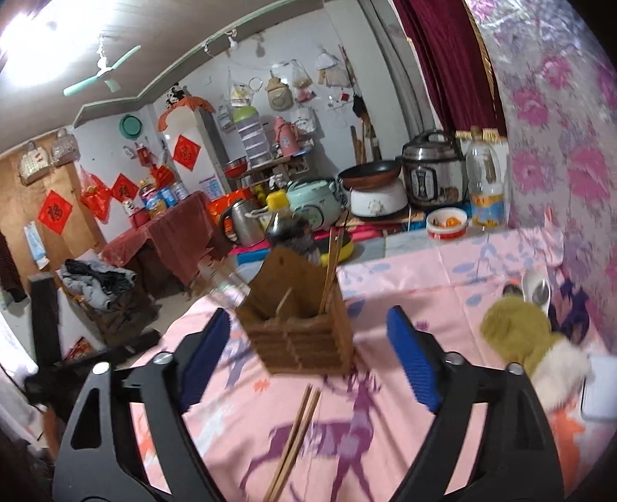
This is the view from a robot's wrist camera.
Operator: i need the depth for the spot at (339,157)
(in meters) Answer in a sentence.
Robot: From the viewpoint of this photo, the spot at (339,157) is 2.29 m away.
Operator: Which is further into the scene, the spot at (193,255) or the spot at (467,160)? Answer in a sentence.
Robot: Checking the spot at (193,255) against the spot at (467,160), the farther from the camera turns out to be the spot at (193,255).
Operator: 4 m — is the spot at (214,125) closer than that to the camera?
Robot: yes
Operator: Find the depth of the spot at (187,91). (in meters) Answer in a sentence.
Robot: The camera is separated from the spot at (187,91) by 2.12 m.
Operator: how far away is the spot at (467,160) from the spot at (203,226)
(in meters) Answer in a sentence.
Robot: A straight line from the spot at (203,226) to the spot at (467,160) would be 2.07 m long.
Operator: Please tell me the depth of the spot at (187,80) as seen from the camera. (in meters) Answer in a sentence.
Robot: Seen from the camera, the spot at (187,80) lies at a depth of 2.05 m.
